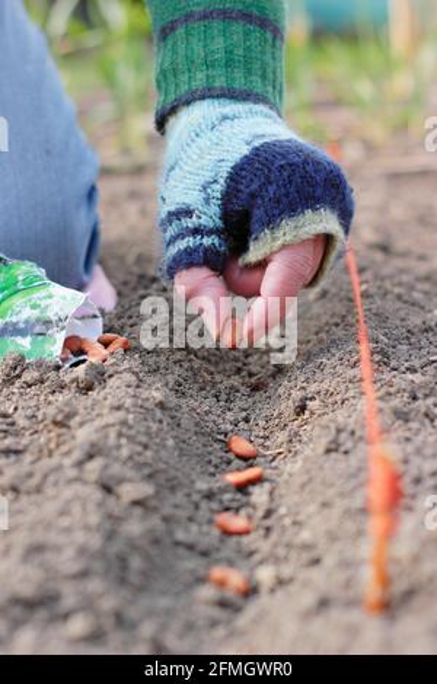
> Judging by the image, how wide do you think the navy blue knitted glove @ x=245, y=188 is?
10.5 centimeters
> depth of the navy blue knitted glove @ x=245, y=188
80.2 centimeters
